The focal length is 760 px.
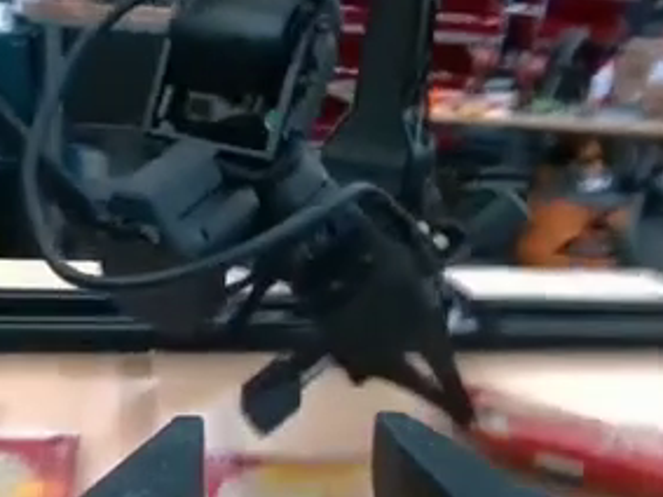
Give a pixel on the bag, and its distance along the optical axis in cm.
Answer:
(622, 451), 46.1 cm

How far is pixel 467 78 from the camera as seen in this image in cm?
335.3

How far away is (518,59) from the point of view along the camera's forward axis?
3.355 meters

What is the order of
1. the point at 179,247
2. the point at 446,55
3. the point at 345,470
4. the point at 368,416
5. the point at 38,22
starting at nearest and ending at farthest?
the point at 179,247 → the point at 345,470 → the point at 368,416 → the point at 38,22 → the point at 446,55

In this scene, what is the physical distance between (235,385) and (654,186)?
3.262 metres

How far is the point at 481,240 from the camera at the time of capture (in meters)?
0.402

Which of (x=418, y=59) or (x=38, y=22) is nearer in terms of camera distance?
(x=418, y=59)

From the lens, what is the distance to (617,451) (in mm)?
460

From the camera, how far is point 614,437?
0.476 meters

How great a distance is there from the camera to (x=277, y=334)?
0.552 m

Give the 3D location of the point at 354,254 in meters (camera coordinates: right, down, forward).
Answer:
(0.010, 0.003, 0.376)

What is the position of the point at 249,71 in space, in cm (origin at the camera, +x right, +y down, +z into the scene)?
(-3.9, -8.0, 35.5)

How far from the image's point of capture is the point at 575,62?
11.681 feet

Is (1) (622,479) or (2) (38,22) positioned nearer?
(1) (622,479)

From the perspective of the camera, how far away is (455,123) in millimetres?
2986

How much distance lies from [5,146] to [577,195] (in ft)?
9.232

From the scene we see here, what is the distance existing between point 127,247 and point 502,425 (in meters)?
0.252

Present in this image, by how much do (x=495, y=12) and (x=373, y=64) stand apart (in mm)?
3774
